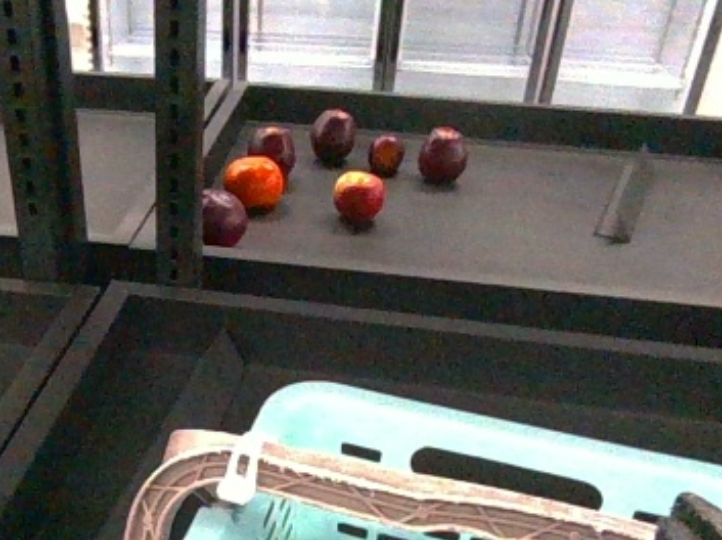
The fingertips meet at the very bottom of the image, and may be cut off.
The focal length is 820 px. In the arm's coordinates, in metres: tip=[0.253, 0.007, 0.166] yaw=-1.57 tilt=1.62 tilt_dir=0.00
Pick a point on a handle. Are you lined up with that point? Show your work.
Handle: at (408, 493)
Going straight down, the gripper lands: below the image
Offset right in the image ≈ 0.047 m
Offset up in the image ≈ 0.128 m
Image right, in the arm's axes = (cos(yaw), sin(yaw)) = (cos(-1.57), sin(-1.57)) = (0.001, -1.000)
Image up, in the arm's axes = (-sin(yaw), cos(yaw)) = (1.000, 0.001)
Move = offset right × image right + offset up × image up = 0.047 × (0.001, -1.000) + 0.128 × (1.000, 0.001) = (0.128, -0.047) m
Target = tip + move = (0.253, 0.007) + (0.128, -0.047) = (0.381, -0.040) m
Length of the move = √(0.128² + (-0.047)²) = 0.136 m
Lined up (within 0.02 m)? 0.136 ≥ 0.02, so no
